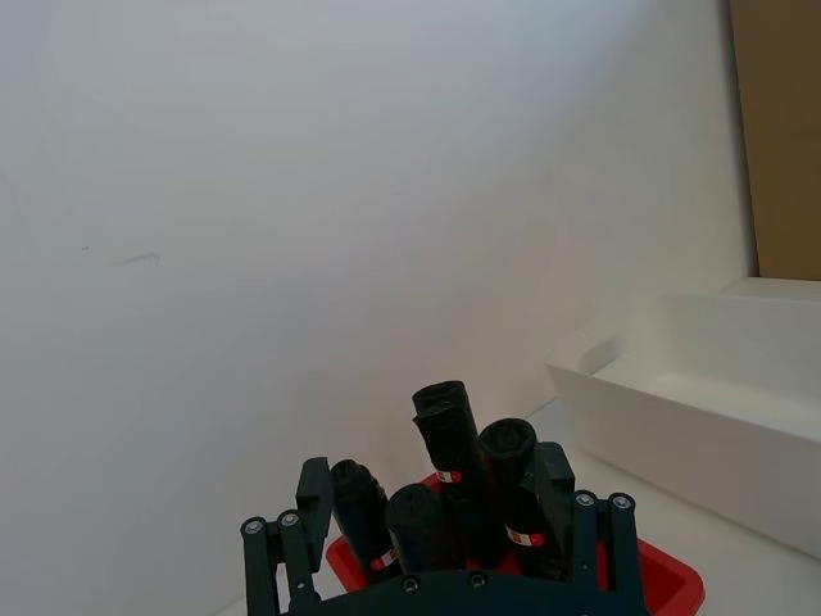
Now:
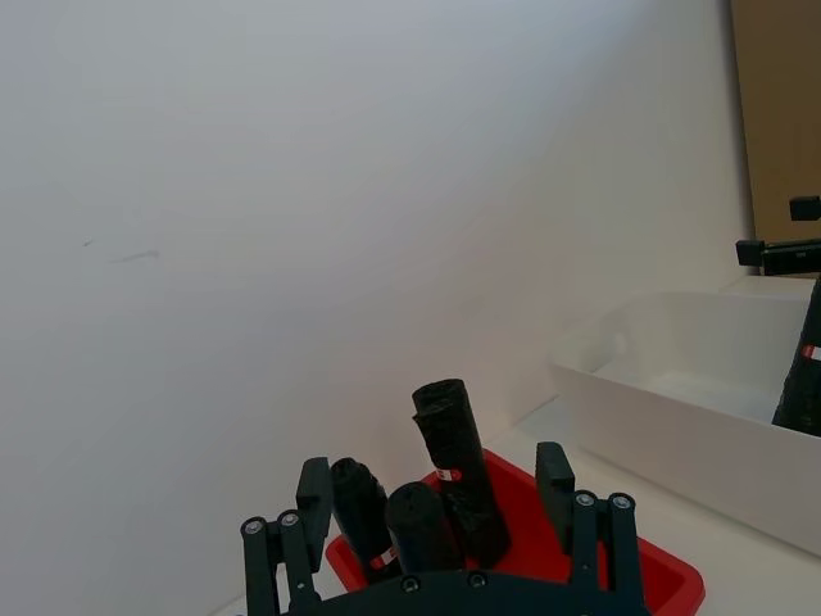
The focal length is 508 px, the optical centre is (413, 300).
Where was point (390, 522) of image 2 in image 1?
[391, 524]
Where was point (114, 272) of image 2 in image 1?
[115, 274]
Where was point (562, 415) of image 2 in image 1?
[562, 416]
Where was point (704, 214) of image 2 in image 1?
[703, 217]
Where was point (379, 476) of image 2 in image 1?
[379, 478]
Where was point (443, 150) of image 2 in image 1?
[443, 153]
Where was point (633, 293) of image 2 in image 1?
[632, 295]
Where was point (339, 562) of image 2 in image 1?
[339, 563]
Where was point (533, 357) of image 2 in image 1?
[532, 359]
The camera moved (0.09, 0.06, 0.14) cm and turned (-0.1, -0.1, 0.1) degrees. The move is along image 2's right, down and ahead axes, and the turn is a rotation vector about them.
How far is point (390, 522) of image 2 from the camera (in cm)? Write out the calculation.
In image 1: (391, 524)
Lens distortion: small
With the camera's turn undone = (391, 524) rotated by (0.1, 0.1, -0.1) degrees = (392, 523)
Parallax in x = 392 - 390 = 2 px, too small to triangulate
Estimated depth ~ 29.3 cm
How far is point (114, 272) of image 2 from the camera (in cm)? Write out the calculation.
In image 1: (115, 274)
Lens distortion: small
With the camera's turn undone = (115, 274) rotated by (0.1, 0.1, -0.1) degrees = (116, 274)
Parallax in x = 116 - 114 = 2 px, too small to triangulate
Estimated depth ~ 43.2 cm
